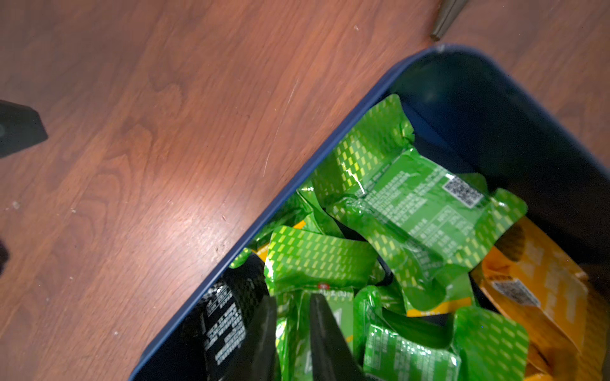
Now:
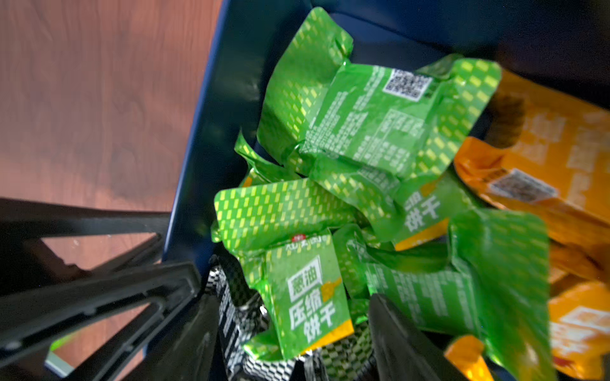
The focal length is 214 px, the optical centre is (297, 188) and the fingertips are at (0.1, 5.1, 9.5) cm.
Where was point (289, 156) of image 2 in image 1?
[334, 203]
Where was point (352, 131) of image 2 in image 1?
[410, 209]
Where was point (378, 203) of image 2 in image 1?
[412, 274]
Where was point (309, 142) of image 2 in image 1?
[365, 201]
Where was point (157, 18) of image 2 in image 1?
[239, 24]
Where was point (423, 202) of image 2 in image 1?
[447, 283]
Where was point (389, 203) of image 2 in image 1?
[427, 278]
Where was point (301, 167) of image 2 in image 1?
[343, 216]
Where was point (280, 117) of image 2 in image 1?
[339, 167]
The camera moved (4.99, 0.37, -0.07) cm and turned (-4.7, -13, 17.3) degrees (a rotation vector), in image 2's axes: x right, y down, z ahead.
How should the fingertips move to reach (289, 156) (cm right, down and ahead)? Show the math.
Match in image 1: (334, 203)
Lens distortion: small
Corrected for the turn = (334, 203) rotated by (4.7, 13, -17.3) degrees = (387, 166)
Parallax in x = 387 - 289 = 98 px
Pixels from centre = 387 - 297 = 90 px
Depth = (focal length × move right - pixels from centre × move ahead) / parallax = (214 × 4.99 - 90 × (-0.07)) / 98 = (1067.86 - (-6.3)) / 98 = 1074.16 / 98 = 11.0 cm
Right of the camera = (x - centre x) × depth / focal length = (289 - 297) × 11.0 / 214 = -0.4 cm
Down from the camera = (y - centre y) × depth / focal length = (156 - 188) × 11.0 / 214 = -1.6 cm
From the fingertips = (right, down, depth) - fingertips = (-0.4, -1.6, 11.0) - (0.1, 5.1, 9.5) = (-0.5, -6.7, 1.5) cm
Is that point where the fingertips would close? no
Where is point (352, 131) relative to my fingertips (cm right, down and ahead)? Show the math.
Match in image 1: (410, 209)
Lens distortion: small
Corrected for the turn = (410, 209) rotated by (4.7, 13, -17.3) degrees = (480, 145)
Parallax in x = 480 - 352 = 128 px
Pixels from centre = 480 - 297 = 183 px
Depth = (focal length × move right - pixels from centre × move ahead) / parallax = (214 × 4.99 - 183 × (-0.07)) / 128 = (1067.86 - (-12.81)) / 128 = 1080.67 / 128 = 8.4 cm
Right of the camera ≈ 2.2 cm
Down from the camera ≈ -2.1 cm
From the fingertips = (right, down, depth) - fingertips = (2.2, -2.1, 8.4) - (0.1, 5.1, 9.5) = (2.1, -7.2, -1.1) cm
Is that point where the fingertips would close? no
